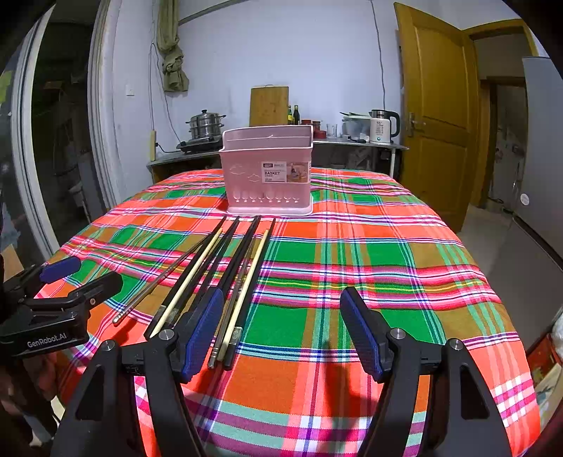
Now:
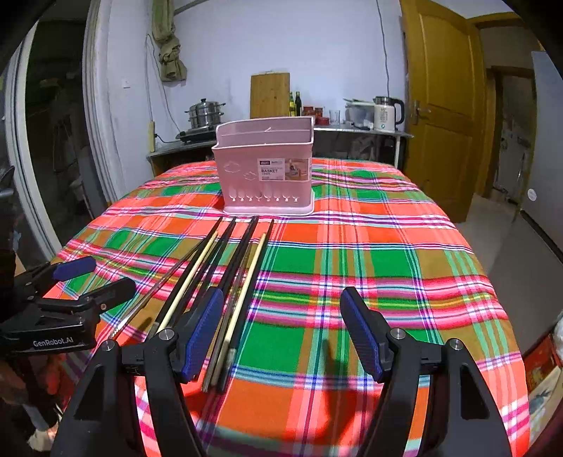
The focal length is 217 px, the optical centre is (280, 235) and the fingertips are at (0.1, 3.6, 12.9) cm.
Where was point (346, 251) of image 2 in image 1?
[343, 245]
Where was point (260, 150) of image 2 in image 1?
[264, 154]
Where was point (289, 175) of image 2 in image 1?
[290, 177]
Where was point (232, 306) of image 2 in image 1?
[238, 291]
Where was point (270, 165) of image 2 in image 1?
[273, 168]
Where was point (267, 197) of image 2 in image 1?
[270, 198]
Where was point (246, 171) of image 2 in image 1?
[250, 173]
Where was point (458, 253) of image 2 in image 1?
[449, 246]
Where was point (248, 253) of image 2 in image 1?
[252, 246]
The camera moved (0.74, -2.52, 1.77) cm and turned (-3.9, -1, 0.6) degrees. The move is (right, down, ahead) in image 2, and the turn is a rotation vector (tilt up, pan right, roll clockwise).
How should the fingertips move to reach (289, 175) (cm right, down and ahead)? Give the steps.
In image 1: (290, 177)
Lens distortion: small
With the camera's turn undone = (290, 177) rotated by (3.9, 1, -0.6) degrees = (293, 161)
Parallax in y = 161 - 175 = -14 px
Pixels from centre = 161 - 235 = -74 px
Depth = (focal length * move down - pixels from centre * move ahead) / parallax = (217 * (-2.52) - (-74) * 1.77) / (-14) = (-546.84 - (-130.98)) / (-14) = -415.86 / (-14) = 29.7 cm
Right of the camera ≈ 1.4 cm
Down from the camera ≈ -8.5 cm
Offset = (right, down, depth) - fingertips = (1.4, -8.5, 29.7) - (0.1, 3.6, 12.9) = (1.3, -12.1, 16.8) cm
Is that point where the fingertips would close? no
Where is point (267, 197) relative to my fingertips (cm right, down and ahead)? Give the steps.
In image 1: (270, 198)
Lens distortion: small
With the camera's turn undone = (270, 198) rotated by (3.9, 1, -0.6) degrees = (273, 183)
Parallax in y = 183 - 197 = -14 px
Pixels from centre = 183 - 235 = -52 px
Depth = (focal length * move down - pixels from centre * move ahead) / parallax = (217 * (-2.52) - (-52) * 1.77) / (-14) = (-546.84 - (-92.04)) / (-14) = -454.8 / (-14) = 32.5 cm
Right of the camera ≈ -1.8 cm
Down from the camera ≈ -5.8 cm
Offset = (right, down, depth) - fingertips = (-1.8, -5.8, 32.5) - (0.1, 3.6, 12.9) = (-1.9, -9.4, 19.6) cm
Is that point where the fingertips would close? no
